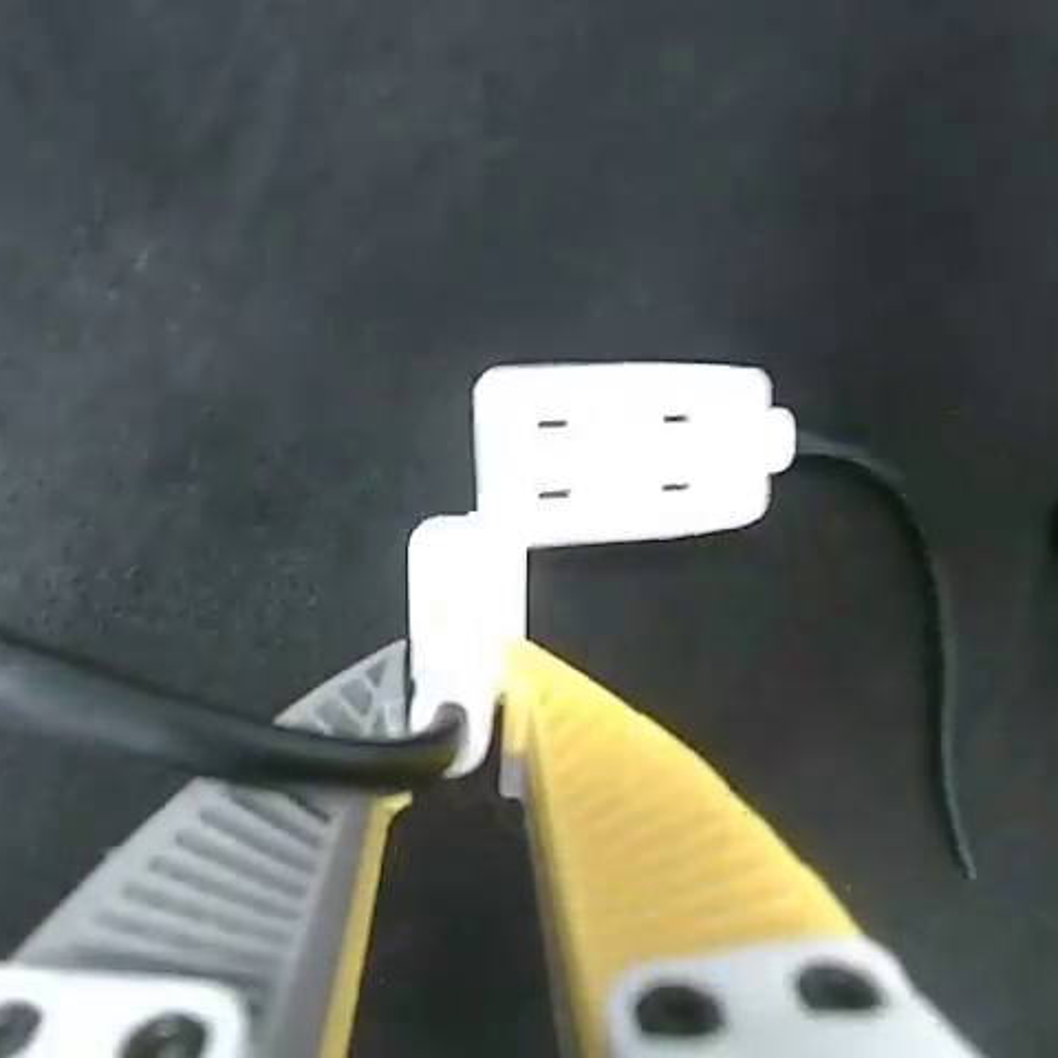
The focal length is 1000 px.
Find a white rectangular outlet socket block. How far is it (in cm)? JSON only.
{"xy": [594, 452], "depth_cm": 16.6}
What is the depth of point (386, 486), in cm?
18.4
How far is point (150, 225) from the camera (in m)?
0.166
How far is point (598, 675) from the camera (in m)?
0.202
